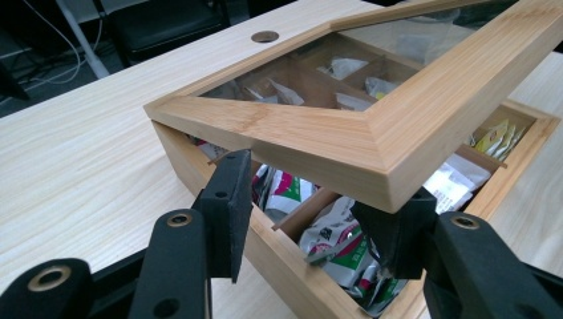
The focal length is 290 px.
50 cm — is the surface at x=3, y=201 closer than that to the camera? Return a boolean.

True

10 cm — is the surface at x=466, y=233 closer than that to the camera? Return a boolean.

True

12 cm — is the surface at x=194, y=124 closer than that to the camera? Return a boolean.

False

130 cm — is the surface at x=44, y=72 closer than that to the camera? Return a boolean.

False

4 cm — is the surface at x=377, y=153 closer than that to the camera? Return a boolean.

False

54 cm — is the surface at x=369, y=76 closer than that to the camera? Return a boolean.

True

